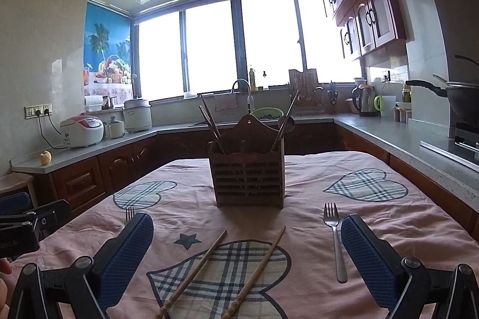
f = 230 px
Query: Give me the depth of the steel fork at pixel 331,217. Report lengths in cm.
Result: The distance from the camera to the steel fork at pixel 331,217 is 36.8 centimetres.
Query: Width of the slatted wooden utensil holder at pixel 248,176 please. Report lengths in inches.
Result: The estimated width of the slatted wooden utensil holder at pixel 248,176 is 5.9 inches.
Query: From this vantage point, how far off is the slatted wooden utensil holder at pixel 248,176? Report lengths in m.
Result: The slatted wooden utensil holder at pixel 248,176 sits 0.442 metres from the camera.
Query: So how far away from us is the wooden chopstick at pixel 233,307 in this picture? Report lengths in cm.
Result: The distance between the lens and the wooden chopstick at pixel 233,307 is 19.9 centimetres.
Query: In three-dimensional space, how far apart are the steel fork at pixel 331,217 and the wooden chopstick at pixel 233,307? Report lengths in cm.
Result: The real-world distance between the steel fork at pixel 331,217 and the wooden chopstick at pixel 233,307 is approximately 24.1 centimetres.
